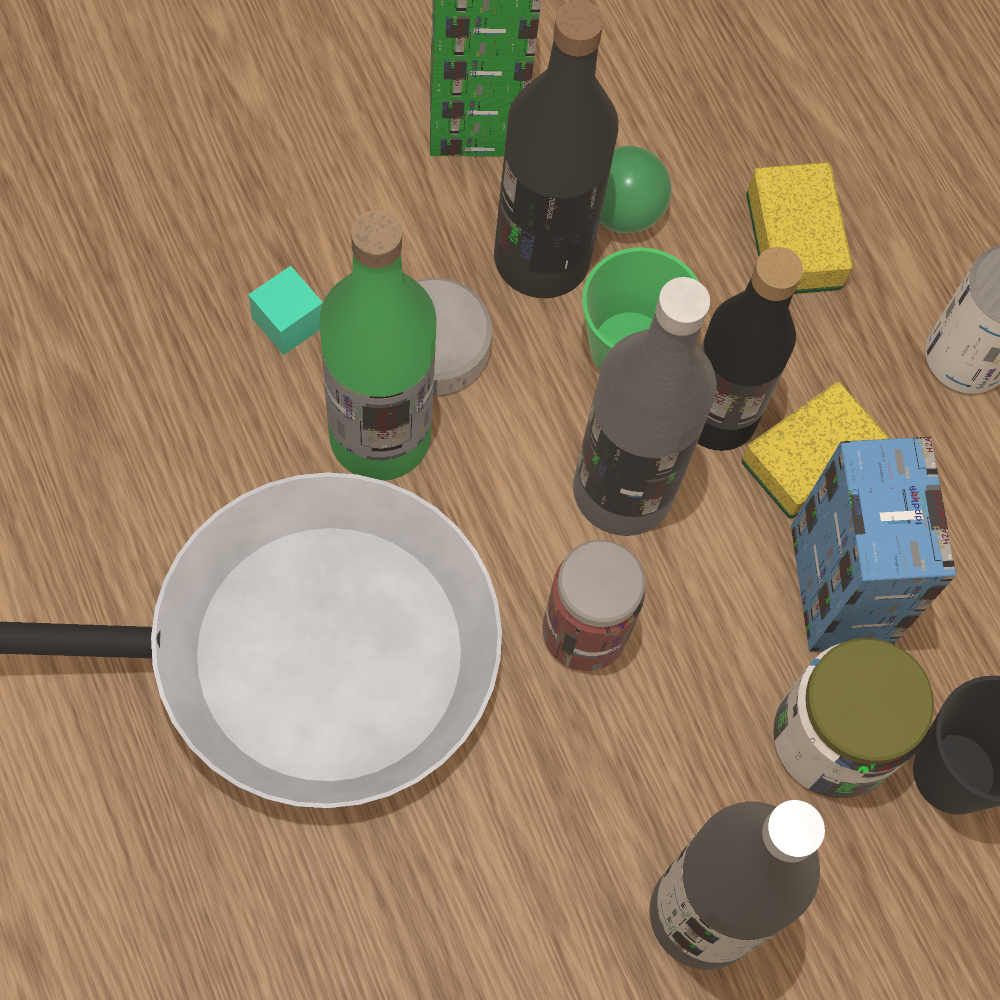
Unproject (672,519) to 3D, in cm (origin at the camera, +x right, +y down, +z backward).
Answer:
(12.7, 1.4, -133.4)

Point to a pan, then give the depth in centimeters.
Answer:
[314,640], 128.1 centimeters

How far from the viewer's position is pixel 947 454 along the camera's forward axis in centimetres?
136.5

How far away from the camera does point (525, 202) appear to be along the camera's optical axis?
1.274 m

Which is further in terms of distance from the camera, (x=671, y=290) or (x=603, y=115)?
(x=603, y=115)

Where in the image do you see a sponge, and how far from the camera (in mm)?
(802,221), 1388 mm

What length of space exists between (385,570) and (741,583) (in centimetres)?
26.0

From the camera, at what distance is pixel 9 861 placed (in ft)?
3.996

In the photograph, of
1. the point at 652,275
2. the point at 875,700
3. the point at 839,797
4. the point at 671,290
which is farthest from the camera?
the point at 652,275

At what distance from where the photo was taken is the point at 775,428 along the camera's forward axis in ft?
4.360

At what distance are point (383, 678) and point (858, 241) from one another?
51.6 cm

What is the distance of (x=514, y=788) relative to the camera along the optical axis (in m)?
1.255

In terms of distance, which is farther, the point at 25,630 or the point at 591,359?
the point at 591,359

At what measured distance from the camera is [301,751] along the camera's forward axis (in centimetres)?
125.2

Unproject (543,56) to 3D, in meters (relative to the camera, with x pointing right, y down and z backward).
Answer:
(0.035, -0.362, -1.474)

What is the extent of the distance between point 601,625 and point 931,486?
23.4 centimetres

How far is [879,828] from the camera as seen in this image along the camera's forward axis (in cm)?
125.9

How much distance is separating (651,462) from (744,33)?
1.572ft

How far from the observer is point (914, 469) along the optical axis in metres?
1.182
